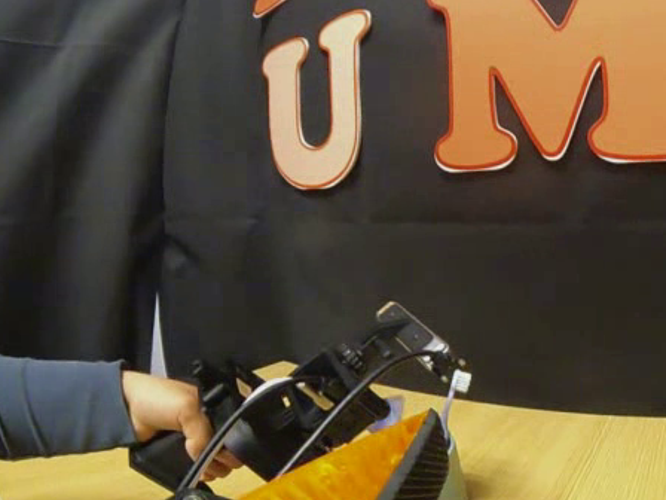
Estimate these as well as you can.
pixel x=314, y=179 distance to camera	0.788 meters
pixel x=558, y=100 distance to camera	0.454 meters
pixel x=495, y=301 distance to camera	0.572 meters
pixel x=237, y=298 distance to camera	0.974 meters
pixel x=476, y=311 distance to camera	0.597 meters
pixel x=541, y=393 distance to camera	0.552 meters
